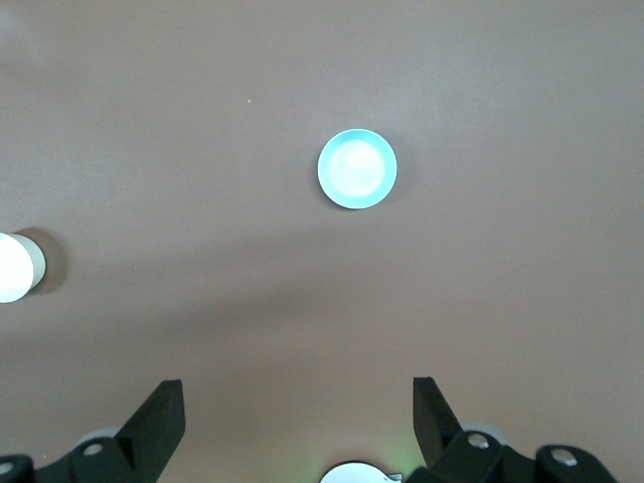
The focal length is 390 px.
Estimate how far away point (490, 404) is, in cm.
70.0
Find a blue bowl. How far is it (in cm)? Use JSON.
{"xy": [357, 169], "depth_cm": 62.5}
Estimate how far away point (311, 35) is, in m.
0.593
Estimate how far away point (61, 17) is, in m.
0.603
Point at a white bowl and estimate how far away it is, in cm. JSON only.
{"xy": [14, 267], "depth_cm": 62.7}
